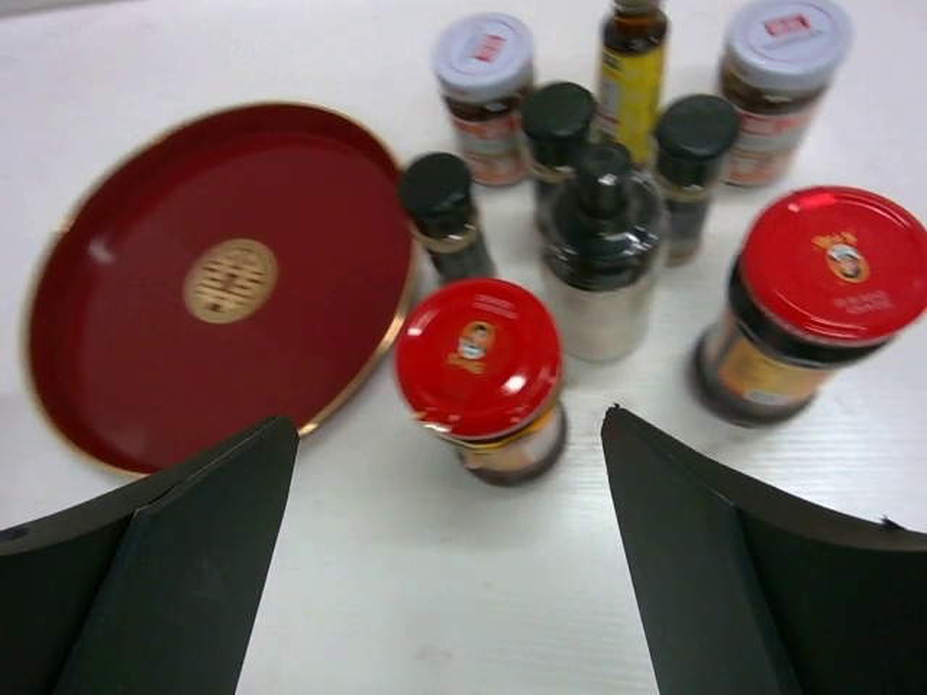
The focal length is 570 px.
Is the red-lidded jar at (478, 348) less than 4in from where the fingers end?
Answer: yes
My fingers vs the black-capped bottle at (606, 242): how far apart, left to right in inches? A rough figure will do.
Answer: 3in to the right
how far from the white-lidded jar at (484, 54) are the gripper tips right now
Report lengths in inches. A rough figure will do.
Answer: approximately 11in
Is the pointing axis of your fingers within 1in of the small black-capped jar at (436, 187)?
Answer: no
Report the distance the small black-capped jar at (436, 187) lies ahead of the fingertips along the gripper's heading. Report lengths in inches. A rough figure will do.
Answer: approximately 7in
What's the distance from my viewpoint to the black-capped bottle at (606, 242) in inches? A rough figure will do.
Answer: approximately 10in
